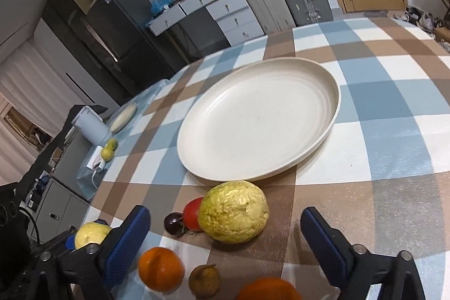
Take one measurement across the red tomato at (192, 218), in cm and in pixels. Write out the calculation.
Real size ≈ 2.8 cm
Edges: (192, 230), (193, 199)
Size in pixels = √((193 − 192)² + (230 − 199)²) = 31 px
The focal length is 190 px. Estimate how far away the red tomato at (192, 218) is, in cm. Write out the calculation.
Depth = focal length × real size ÷ size in pixels = 190 × 2.8 ÷ 31 = 17.2 cm
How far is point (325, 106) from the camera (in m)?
0.174
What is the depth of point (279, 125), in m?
0.197
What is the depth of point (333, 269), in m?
0.066
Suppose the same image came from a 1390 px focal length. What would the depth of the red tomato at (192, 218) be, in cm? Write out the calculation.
Depth = focal length × real size ÷ size in pixels = 1390 × 2.8 ÷ 31 = 125.5 cm
